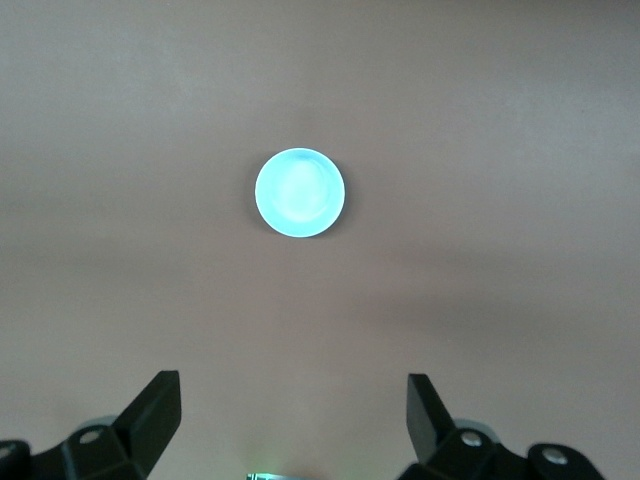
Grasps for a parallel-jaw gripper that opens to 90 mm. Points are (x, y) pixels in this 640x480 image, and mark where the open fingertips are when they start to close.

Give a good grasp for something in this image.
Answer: [[257, 166], [284, 182]]

